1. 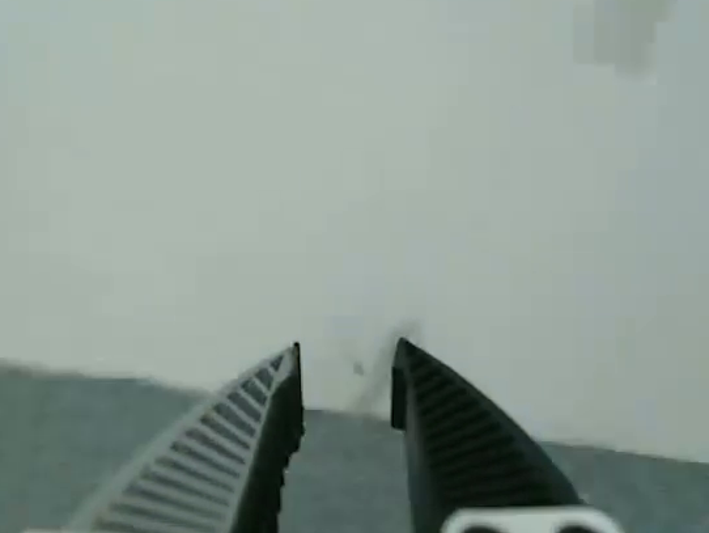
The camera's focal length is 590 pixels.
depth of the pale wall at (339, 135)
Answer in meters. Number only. 0.402
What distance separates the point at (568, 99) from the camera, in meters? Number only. 0.396
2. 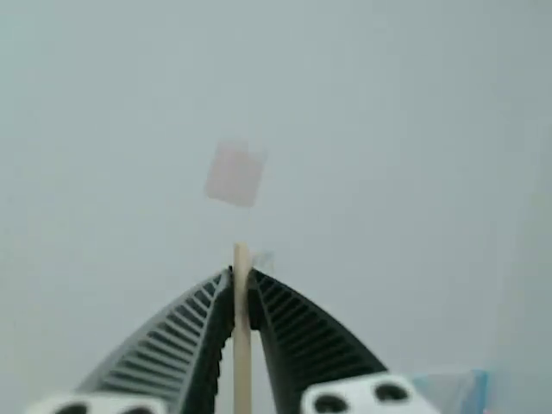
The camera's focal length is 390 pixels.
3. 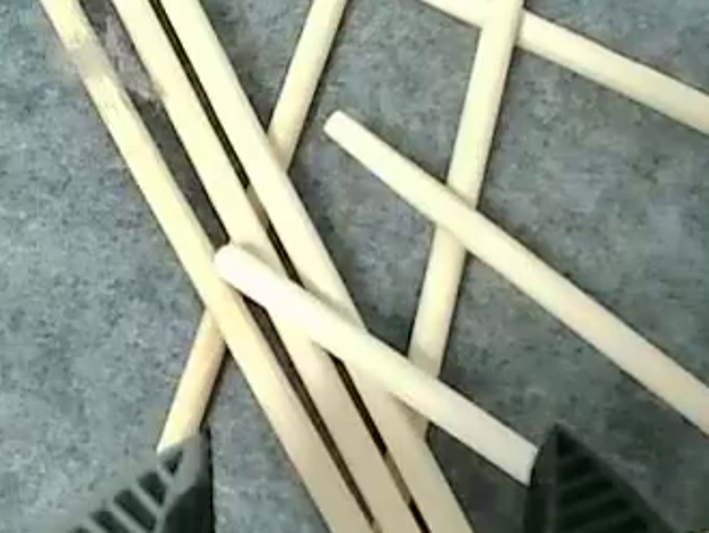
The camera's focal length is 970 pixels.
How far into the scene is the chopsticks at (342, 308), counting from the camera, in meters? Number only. 0.154
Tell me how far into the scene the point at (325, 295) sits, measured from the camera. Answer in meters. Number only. 0.154
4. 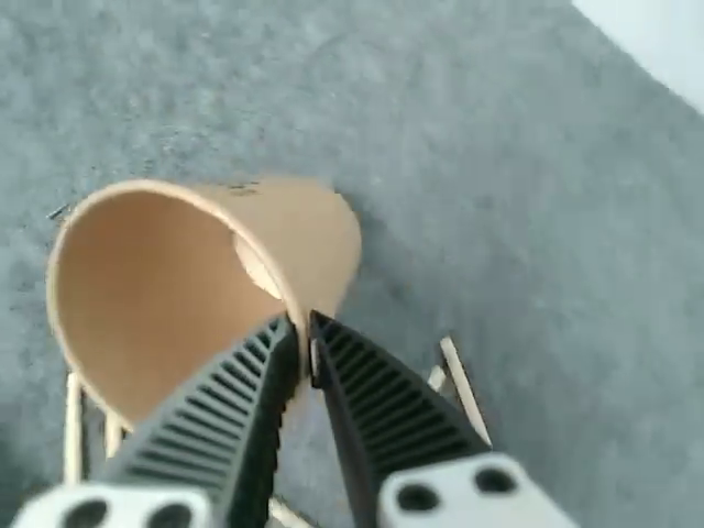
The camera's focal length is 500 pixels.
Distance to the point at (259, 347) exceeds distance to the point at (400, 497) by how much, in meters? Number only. 0.038
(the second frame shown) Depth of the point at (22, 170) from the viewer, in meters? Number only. 0.311
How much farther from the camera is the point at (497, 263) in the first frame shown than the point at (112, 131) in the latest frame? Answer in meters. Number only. 0.236
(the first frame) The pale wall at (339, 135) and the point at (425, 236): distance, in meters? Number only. 0.108
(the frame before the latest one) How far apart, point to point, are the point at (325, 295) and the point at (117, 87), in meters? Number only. 0.051
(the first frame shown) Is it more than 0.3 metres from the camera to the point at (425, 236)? Yep.
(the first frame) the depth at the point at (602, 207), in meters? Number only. 0.443
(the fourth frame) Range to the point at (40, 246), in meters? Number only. 0.236
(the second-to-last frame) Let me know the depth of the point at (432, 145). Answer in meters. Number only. 0.166
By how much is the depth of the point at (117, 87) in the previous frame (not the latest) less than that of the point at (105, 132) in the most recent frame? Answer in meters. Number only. 0.073
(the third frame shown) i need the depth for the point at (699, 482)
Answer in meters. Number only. 0.164
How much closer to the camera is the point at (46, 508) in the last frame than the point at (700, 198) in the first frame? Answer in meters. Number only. 0.370
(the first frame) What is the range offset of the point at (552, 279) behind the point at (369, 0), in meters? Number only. 0.135
